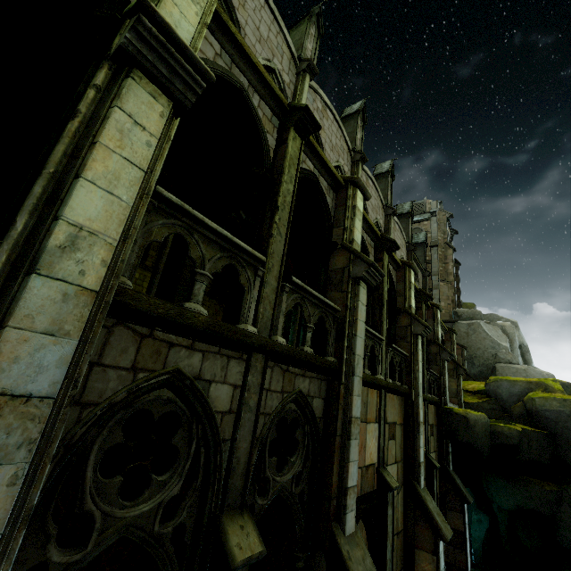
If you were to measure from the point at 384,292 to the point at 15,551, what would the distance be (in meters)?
10.1

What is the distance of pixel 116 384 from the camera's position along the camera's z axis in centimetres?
305

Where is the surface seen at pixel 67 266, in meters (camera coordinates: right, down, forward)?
(-1.82, -0.16, 2.38)

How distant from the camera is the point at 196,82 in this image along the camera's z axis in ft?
10.8

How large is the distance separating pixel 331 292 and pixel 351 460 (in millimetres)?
3844

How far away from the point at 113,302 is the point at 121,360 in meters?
0.67

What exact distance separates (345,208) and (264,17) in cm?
958

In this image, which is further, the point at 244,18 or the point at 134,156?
the point at 244,18

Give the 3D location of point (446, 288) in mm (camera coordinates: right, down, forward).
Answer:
(18103, 351, 32094)

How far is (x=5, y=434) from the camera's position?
6.56 ft

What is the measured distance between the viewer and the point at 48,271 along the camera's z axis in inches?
89.7

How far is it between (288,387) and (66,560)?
3502 mm

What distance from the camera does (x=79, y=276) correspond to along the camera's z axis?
245 cm

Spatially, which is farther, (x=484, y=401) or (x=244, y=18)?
(x=484, y=401)

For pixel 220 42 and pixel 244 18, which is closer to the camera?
pixel 220 42

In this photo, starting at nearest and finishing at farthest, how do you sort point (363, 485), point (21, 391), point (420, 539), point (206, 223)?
1. point (21, 391)
2. point (206, 223)
3. point (363, 485)
4. point (420, 539)

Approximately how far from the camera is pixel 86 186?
8.39 feet

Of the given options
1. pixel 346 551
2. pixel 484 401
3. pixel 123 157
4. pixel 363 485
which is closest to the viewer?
pixel 123 157

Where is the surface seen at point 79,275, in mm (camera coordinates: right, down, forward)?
(-1763, -88, 2447)

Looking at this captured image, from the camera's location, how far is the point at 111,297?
2.79 m

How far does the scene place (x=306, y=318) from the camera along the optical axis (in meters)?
6.09

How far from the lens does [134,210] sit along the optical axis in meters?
3.02

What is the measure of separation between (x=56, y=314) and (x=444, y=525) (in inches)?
492
